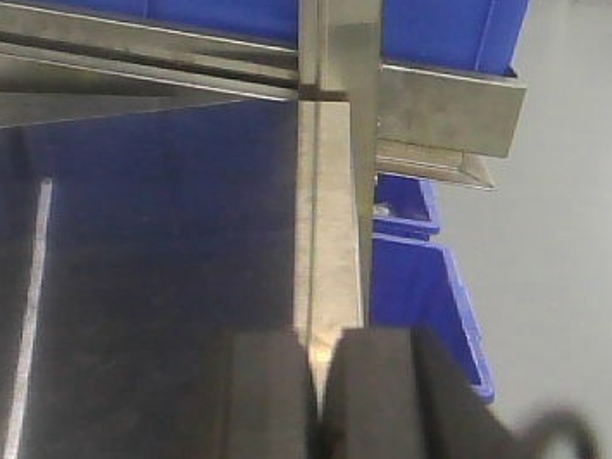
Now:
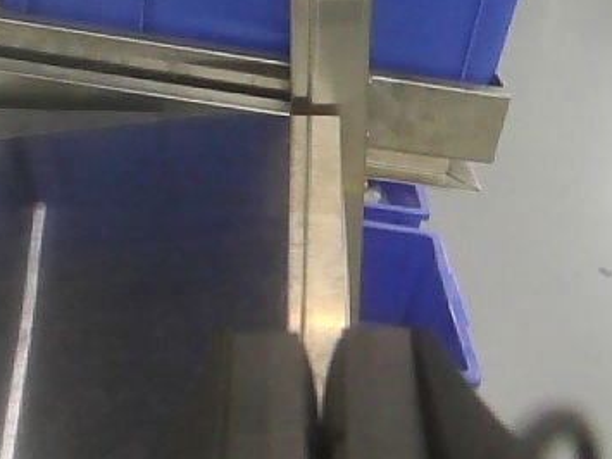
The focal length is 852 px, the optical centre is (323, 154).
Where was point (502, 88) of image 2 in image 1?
[517, 80]
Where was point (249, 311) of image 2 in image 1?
[253, 283]
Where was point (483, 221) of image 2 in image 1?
[492, 241]
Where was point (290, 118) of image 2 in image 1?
[298, 103]
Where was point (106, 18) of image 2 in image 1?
[109, 4]
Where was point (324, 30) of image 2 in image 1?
[334, 12]
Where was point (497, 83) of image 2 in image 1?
[511, 75]
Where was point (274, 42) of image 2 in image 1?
[283, 29]
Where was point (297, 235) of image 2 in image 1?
[305, 212]
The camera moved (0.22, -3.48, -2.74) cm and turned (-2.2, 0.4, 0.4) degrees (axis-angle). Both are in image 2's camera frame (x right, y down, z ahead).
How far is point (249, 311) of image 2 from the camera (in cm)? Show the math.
Same point in image 1: (253, 283)
Lens distortion: small
Corrected for the turn = (253, 283) rotated by (2.2, -0.4, -0.4) degrees = (248, 250)
Shift in y = 250 - 311 = -61 px
Pixels from centre = 250 - 154 = 96 px
Depth = (focal length × move down - pixels from centre × move ahead) / shift = (852 × (-3.48) - 96 × (-2.74)) / (-61) = (-2964.96 - (-263.04)) / (-61) = -2701.92 / (-61) = 44.3 cm
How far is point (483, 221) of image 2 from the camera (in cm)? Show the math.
Same point in image 1: (492, 241)
Lens distortion: small
Corrected for the turn = (492, 241) rotated by (2.2, -0.4, -0.4) degrees = (486, 207)
Shift in y = 207 - 221 = -14 px
Pixels from centre = 207 - 154 = 53 px
Depth = (focal length × move down - pixels from centre × move ahead) / shift = (852 × (-3.48) - 53 × (-2.74)) / (-14) = (-2964.96 - (-145.22)) / (-14) = -2819.74 / (-14) = 201.4 cm
